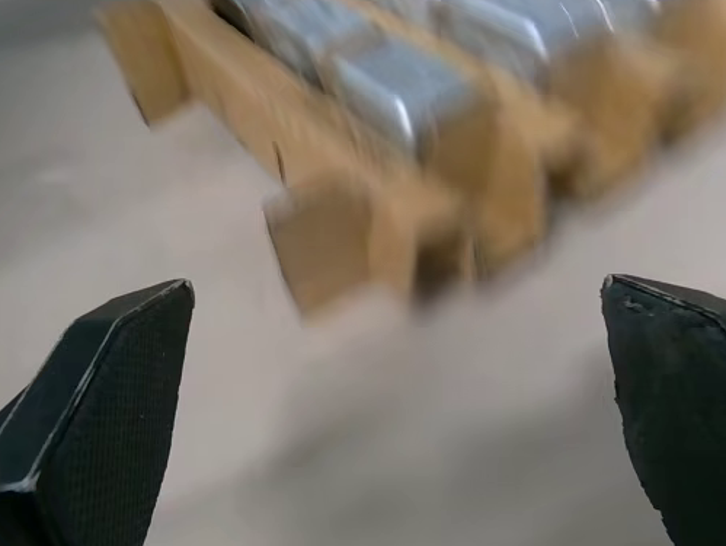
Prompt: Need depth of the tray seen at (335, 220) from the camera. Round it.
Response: 14 cm.

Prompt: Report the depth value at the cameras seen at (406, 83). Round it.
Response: 16 cm.

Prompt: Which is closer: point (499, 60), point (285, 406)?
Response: Point (285, 406).

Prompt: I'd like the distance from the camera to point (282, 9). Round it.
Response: 20 cm.

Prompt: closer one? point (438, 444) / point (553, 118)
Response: Point (438, 444).

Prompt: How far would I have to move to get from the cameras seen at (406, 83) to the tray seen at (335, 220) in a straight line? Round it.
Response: 4 cm.

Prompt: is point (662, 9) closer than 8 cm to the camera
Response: Nope.

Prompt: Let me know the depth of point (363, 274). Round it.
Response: 15 cm.

